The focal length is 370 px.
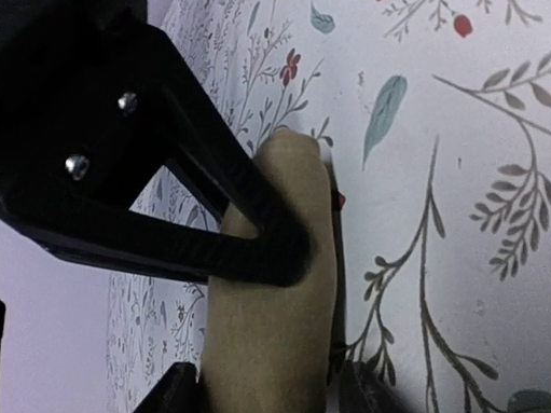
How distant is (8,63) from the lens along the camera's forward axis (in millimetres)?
61

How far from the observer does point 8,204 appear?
69 mm

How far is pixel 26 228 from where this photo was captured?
0.073 metres

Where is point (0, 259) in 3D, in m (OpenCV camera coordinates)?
(-0.484, 0.098, 0.520)

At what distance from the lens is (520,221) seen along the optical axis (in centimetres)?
6.8

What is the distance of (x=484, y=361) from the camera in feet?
0.224

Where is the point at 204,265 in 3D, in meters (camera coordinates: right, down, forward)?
(-0.018, 0.015, 0.090)

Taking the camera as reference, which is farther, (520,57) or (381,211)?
(381,211)

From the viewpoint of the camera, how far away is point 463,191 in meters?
0.082

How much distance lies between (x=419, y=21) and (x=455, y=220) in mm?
63

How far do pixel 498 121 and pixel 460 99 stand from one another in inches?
0.53

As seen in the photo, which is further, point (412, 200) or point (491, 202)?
point (412, 200)

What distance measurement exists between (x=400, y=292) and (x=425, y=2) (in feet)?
0.291

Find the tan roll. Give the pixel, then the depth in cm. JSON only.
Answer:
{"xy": [272, 361], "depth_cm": 9.1}

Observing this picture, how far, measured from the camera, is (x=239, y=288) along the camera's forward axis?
99 mm

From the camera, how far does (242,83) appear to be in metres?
0.215

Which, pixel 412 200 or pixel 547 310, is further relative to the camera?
pixel 412 200

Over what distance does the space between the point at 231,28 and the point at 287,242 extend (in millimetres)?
216
